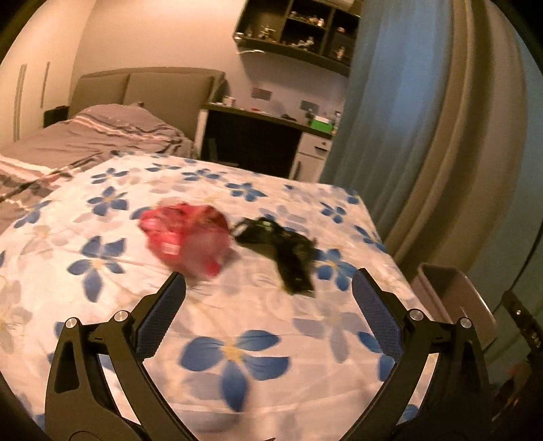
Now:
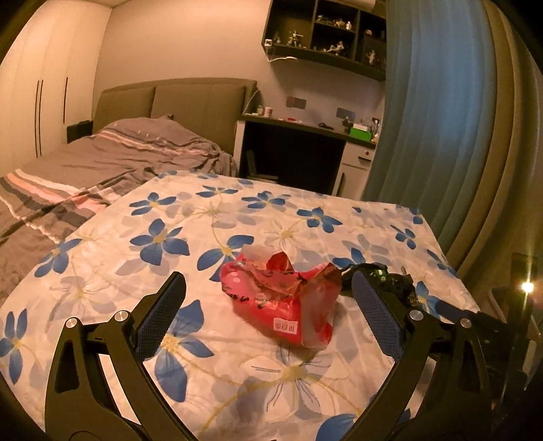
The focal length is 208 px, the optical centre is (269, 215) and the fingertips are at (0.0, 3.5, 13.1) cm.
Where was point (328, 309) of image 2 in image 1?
[217, 250]
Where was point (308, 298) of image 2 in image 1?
[194, 234]
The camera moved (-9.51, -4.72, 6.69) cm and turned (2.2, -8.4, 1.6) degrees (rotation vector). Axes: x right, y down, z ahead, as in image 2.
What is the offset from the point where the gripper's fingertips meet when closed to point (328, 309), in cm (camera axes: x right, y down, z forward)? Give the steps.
Match in image 1: (217, 250)
Lens distortion: too large to triangulate
Depth by eye ≈ 21.1 cm
Right of the camera ≈ 6.7 cm
Down from the camera ≈ 10.6 cm
Offset = (right, down, depth) − fingertips = (6.7, 10.6, 21.1) − (0.0, 3.5, 13.1) = (6.7, 7.1, 8.0) cm
Between the fingers? no
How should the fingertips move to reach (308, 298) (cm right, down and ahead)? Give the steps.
Match in image 1: (194, 234)
Lens distortion: too large to triangulate
Depth by eye ≈ 19.3 cm
Right of the camera ≈ 3.9 cm
Down from the camera ≈ 8.2 cm
Offset = (right, down, depth) − fingertips = (3.9, 8.2, 19.3) − (0.0, 3.5, 13.1) = (3.9, 4.7, 6.2) cm
Between the fingers? no
